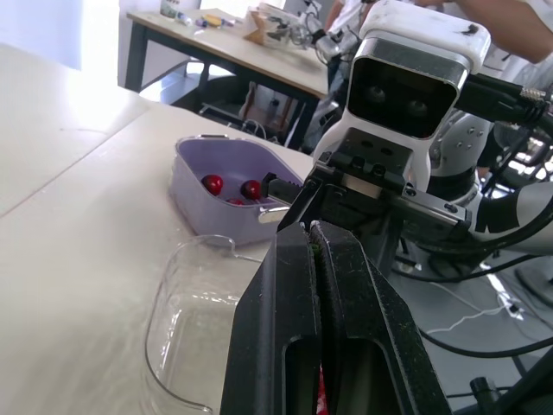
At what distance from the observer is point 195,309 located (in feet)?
1.061

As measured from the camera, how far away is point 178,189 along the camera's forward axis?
15.99 inches

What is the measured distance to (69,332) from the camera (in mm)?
266

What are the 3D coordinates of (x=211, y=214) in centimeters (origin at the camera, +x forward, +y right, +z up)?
(36.7, -7.1, -0.8)

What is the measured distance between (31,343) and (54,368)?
0.093ft

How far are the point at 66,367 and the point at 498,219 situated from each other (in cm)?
38.3

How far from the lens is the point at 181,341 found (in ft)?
0.963

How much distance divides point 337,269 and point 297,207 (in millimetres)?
87

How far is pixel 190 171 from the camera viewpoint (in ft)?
1.232

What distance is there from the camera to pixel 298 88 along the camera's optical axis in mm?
1182

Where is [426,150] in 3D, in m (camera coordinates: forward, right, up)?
(0.161, 0.071, 0.027)

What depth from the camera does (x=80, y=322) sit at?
0.276m

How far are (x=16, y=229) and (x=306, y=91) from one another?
3.347 ft

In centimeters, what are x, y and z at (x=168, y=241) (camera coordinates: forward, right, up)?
(37.9, -12.2, -3.8)

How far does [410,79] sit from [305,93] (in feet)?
3.675

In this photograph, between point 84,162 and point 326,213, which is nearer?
point 326,213

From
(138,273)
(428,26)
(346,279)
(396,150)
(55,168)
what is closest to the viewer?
(346,279)

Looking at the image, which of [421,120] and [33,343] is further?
[33,343]

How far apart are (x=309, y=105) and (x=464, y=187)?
979 millimetres

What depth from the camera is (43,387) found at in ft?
0.761

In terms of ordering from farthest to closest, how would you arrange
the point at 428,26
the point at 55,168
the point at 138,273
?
the point at 55,168
the point at 138,273
the point at 428,26

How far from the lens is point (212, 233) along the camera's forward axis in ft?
1.247

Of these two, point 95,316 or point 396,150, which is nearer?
point 396,150
